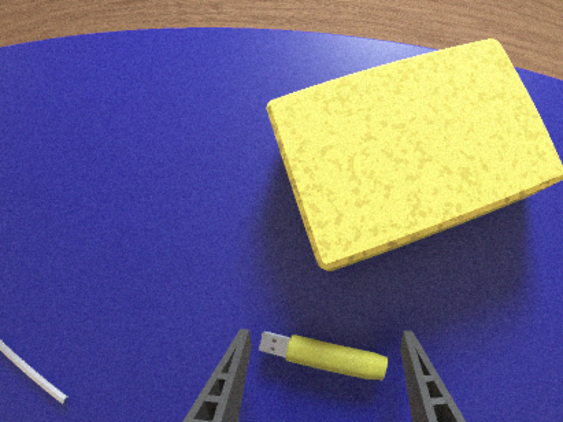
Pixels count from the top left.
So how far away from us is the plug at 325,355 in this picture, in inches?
5.5 in from the camera.
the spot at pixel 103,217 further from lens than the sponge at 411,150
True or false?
true
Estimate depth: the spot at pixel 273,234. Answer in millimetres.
Somewhere near 167 mm.
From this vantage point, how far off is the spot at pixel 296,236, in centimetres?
Maybe 16.5 cm.
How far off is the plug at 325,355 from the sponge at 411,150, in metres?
I get 0.086 m.
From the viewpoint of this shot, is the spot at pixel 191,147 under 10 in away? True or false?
true
